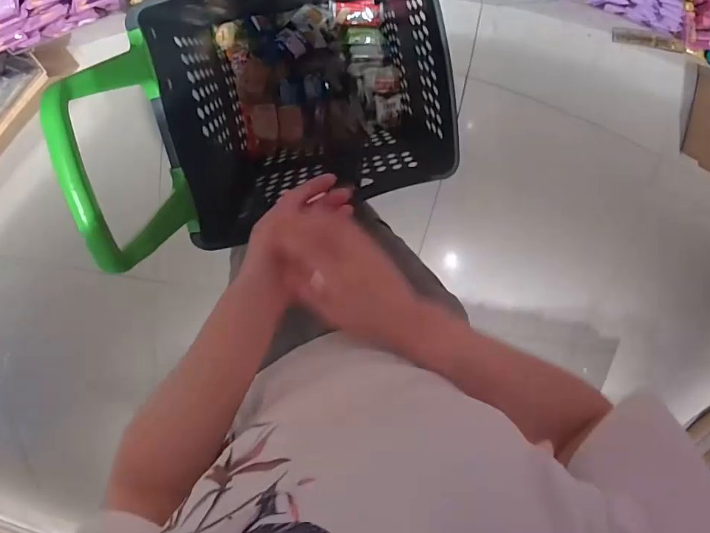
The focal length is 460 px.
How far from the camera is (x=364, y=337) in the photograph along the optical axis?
0.395 m

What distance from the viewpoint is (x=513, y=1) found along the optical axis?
1023mm

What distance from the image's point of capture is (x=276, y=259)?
387 mm

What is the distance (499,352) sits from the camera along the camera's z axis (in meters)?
0.381

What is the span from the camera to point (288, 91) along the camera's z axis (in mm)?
902

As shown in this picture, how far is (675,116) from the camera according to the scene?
118.4cm

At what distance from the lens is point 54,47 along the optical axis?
88.0 cm

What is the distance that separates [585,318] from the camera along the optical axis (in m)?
1.721

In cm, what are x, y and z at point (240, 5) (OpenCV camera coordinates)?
(-18.8, -48.7, 72.0)

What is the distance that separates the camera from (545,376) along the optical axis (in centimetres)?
37.8
